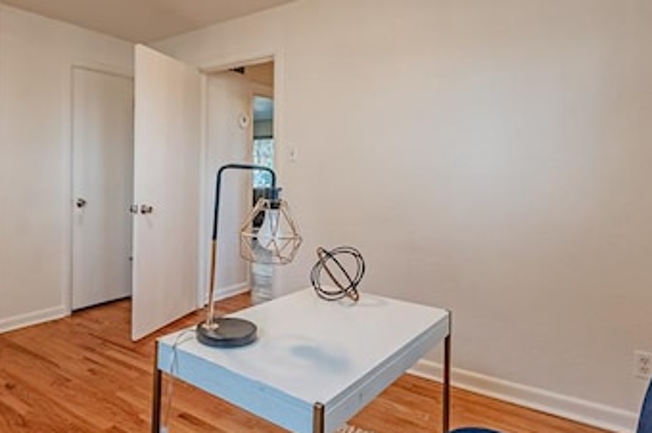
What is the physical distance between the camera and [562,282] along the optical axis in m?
2.43

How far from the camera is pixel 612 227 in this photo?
233 cm

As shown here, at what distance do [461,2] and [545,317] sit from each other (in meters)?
1.67

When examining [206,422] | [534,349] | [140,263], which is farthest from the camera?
[140,263]

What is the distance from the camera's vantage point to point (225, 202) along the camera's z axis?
4098 millimetres

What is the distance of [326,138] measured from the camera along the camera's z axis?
2.98 m

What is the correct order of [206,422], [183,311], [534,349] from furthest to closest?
1. [183,311]
2. [534,349]
3. [206,422]

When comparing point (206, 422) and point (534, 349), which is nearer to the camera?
point (206, 422)

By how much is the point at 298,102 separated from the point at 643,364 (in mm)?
2231

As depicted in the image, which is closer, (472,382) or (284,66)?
(472,382)

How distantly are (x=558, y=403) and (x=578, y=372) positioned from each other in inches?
7.0

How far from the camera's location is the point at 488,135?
2.54 meters

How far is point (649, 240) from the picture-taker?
2285 mm

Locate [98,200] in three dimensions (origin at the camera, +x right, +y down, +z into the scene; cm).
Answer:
(-197, -14, 359)

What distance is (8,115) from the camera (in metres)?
2.89

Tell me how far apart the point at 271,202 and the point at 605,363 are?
1866mm

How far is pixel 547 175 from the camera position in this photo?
95.6 inches

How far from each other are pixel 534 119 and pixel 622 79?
36cm

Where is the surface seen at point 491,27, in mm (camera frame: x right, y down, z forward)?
(811, -985, 2507)

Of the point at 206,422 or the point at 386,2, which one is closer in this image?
the point at 206,422

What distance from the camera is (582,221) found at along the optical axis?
7.82ft

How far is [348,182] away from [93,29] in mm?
2482

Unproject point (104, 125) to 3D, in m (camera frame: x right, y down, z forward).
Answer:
(-1.94, -0.79, 3.61)
